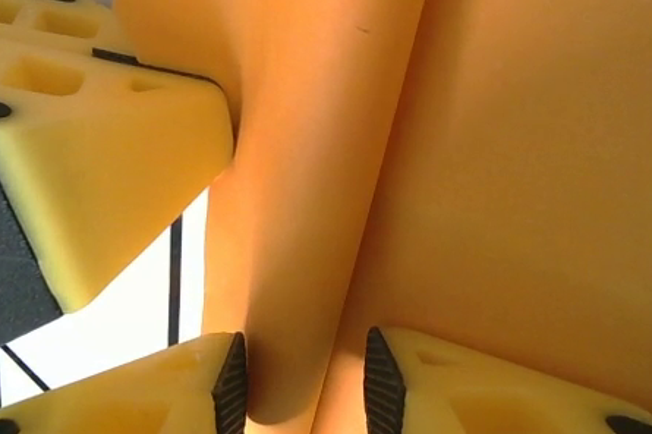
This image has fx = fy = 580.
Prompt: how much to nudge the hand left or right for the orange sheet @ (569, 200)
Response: Estimate: 3.2 centimeters to the right.

